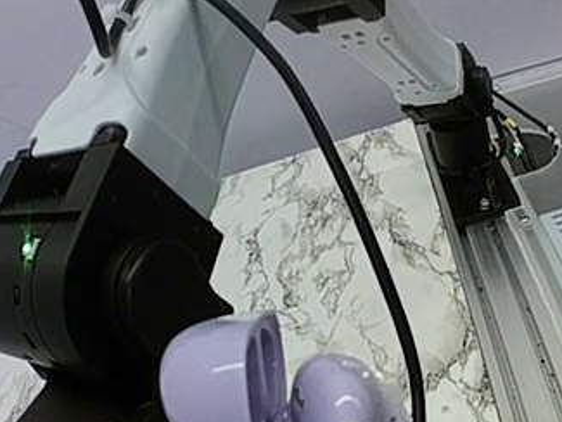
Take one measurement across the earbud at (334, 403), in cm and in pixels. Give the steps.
Real span ≈ 1.6 cm
Edges: (291, 403), (388, 403)
Span in pixels = 388 - 291 = 97 px
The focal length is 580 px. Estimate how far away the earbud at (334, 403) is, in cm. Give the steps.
Distance from the camera = focal length · real span / span in pixels = 580 · 1.6 / 97 = 9.6 cm
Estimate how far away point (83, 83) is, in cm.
18.8
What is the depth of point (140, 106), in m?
0.175
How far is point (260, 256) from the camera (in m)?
0.631
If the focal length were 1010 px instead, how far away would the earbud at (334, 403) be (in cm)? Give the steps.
Distance from the camera = focal length · real span / span in pixels = 1010 · 1.6 / 97 = 16.7 cm
